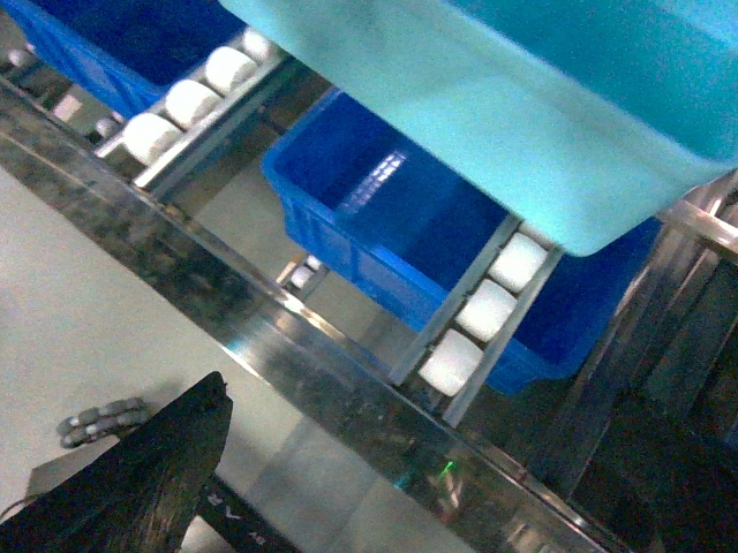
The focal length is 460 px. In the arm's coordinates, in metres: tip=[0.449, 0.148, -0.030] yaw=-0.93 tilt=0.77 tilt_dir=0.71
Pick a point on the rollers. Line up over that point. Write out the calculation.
Rollers: pixel (490, 304)
Where the gripper would land: (417, 392)
Gap right in the picture ≈ 0.041 m
Gap up in the picture ≈ 0.048 m
Picture right, in the arm's axes = (cos(yaw), sin(yaw)) = (cos(-0.93), sin(-0.93)) = (0.598, -0.802)
Picture up, in the arm's axes = (-sin(yaw), cos(yaw)) = (0.802, 0.598)
Move = gap right × picture right + gap up × picture up = 0.041 × (0.598, -0.802) + 0.048 × (0.802, 0.598) = (0.063, -0.004) m
New position = tip + move = (0.449, 0.148) + (0.063, -0.004) = (0.512, 0.144) m
Length of the move = √(0.063² + (-0.004)²) = 0.063 m
Lined up before the move (within 0.02 m)? 0.063 ≥ 0.02, so no
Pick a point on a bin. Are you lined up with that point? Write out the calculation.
Bin: pixel (496, 93)
Where the gripper would land: (417, 392)
Gap right in the picture ≈ 0.037 m
Gap up in the picture ≈ 0.130 m
Picture right, in the arm's axes = (cos(yaw), sin(yaw)) = (cos(-0.93), sin(-0.93)) = (0.598, -0.802)
Picture up, in the arm's axes = (-sin(yaw), cos(yaw)) = (0.802, 0.598)
Move = gap right × picture right + gap up × picture up = 0.037 × (0.598, -0.802) + 0.130 × (0.802, 0.598) = (0.126, 0.048) m
New position = tip + move = (0.449, 0.148) + (0.126, 0.048) = (0.575, 0.196) m
Length of the move = √(0.126² + 0.048²) = 0.135 m
Lined up (within 0.02 m)? 0.135 ≥ 0.02, so no
